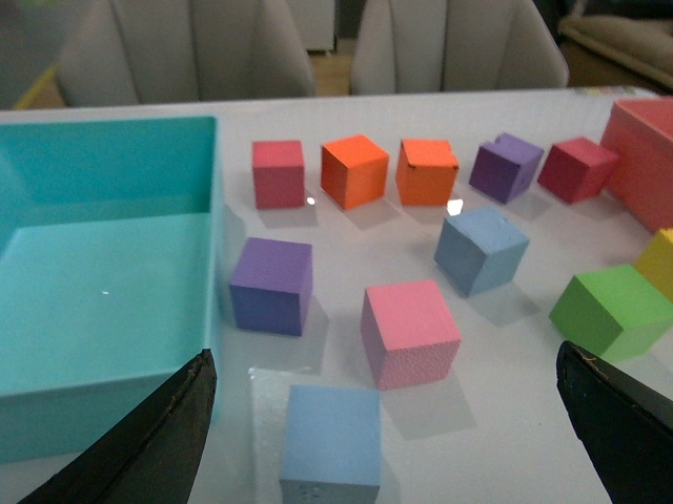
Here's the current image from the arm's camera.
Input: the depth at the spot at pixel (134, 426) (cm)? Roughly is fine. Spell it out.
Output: Seven centimetres.
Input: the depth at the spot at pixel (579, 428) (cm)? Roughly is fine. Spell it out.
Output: Nine centimetres.
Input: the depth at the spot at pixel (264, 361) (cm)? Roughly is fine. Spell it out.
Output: Thirty-six centimetres.
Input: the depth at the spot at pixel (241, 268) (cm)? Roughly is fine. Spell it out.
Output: Thirty-four centimetres.
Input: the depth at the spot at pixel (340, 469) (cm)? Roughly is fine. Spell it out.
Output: Twenty-four centimetres.
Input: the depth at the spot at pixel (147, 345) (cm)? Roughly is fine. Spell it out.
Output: Thirty-six centimetres.
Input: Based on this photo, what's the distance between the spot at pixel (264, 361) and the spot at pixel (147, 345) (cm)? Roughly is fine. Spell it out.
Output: Ten centimetres.
